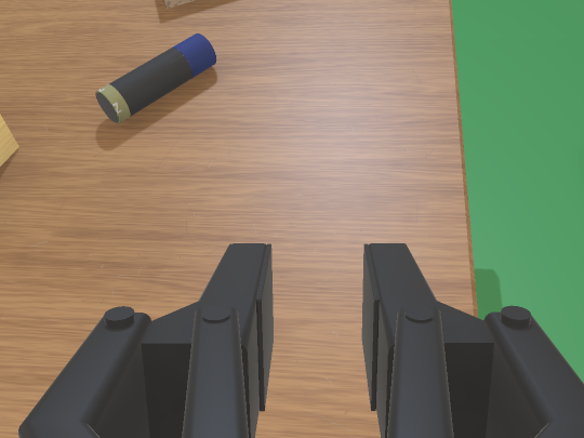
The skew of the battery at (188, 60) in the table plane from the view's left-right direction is 45°.
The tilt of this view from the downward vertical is 42°.
